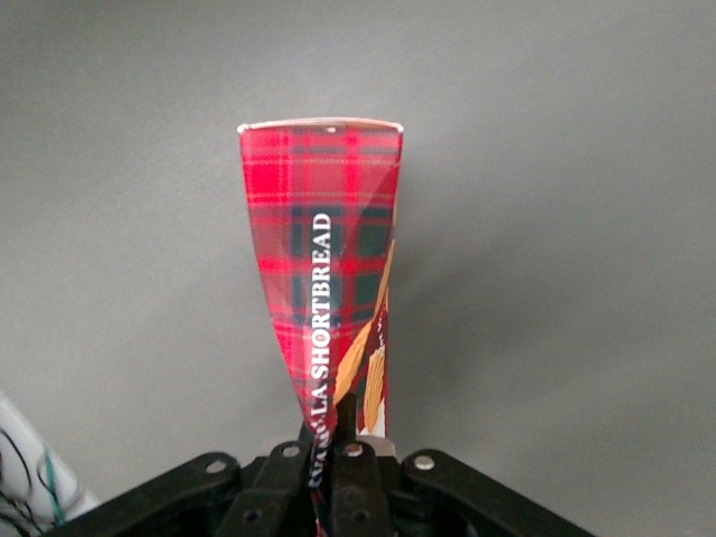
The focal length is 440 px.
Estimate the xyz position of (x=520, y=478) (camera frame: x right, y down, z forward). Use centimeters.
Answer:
(12.2, 15.6, 32.9)

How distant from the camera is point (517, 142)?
0.276 metres

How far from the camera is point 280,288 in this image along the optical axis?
0.366 ft

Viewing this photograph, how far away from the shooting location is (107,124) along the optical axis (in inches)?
10.78

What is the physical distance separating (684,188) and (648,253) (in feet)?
0.152

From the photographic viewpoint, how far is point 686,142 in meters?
0.276

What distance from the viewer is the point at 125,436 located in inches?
12.58

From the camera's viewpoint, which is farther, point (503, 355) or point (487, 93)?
point (503, 355)

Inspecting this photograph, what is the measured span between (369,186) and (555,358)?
0.256 m

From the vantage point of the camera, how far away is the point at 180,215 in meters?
0.286

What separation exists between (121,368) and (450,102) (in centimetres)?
28.9

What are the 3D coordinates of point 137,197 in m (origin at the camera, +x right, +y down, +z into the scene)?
(-0.147, -0.050, 0.283)

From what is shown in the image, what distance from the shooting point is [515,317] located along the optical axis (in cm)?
30.2

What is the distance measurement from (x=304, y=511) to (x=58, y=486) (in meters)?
0.324

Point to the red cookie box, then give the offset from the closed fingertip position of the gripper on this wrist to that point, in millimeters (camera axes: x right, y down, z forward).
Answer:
(326, 269), offset (3, -54, -54)

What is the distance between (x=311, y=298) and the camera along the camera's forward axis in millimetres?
110

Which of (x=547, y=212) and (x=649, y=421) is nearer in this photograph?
(x=547, y=212)

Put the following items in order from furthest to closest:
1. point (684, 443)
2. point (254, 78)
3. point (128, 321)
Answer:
point (684, 443)
point (128, 321)
point (254, 78)
